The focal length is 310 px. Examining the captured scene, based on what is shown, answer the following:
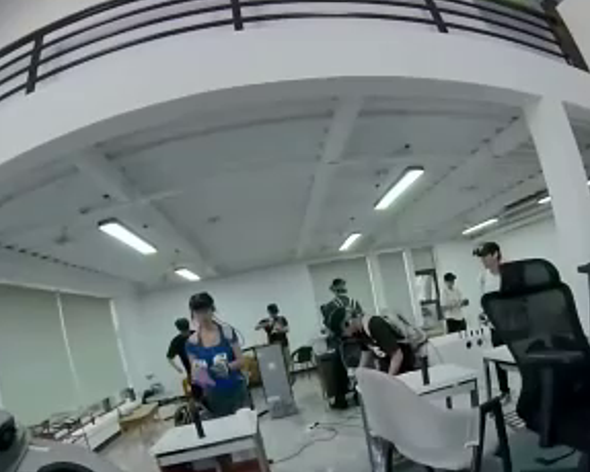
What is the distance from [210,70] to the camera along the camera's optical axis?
6.055 feet

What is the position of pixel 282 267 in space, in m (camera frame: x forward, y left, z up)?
(5.200, 0.205, -0.512)

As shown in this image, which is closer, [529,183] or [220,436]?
[220,436]

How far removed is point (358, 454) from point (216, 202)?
125.74 inches

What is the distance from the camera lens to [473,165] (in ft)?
12.509

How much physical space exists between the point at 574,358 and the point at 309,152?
2869mm

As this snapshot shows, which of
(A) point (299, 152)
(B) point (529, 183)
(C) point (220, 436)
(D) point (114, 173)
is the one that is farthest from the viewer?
(B) point (529, 183)

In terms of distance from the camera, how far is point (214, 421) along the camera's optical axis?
158.7 cm

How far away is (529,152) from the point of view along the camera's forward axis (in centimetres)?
363.4

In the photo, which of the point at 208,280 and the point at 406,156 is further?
the point at 208,280

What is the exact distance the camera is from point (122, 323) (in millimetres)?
4956

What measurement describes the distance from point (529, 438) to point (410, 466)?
84.0 cm

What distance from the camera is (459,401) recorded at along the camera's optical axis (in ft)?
6.217

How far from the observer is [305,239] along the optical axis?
16.960 feet

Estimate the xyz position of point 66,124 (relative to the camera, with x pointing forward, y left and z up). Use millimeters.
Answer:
(1734, 1329, 752)

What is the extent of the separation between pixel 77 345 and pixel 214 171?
3594 millimetres

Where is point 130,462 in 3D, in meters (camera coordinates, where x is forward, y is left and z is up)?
(2.804, 2.061, -2.516)

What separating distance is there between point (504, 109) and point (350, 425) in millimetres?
3615

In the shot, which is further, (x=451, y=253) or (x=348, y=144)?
(x=451, y=253)

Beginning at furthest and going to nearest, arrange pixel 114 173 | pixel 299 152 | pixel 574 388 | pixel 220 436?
pixel 299 152
pixel 114 173
pixel 220 436
pixel 574 388

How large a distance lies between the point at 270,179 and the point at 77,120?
2.142 meters

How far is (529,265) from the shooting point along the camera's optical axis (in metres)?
1.292

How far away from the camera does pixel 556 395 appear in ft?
2.415
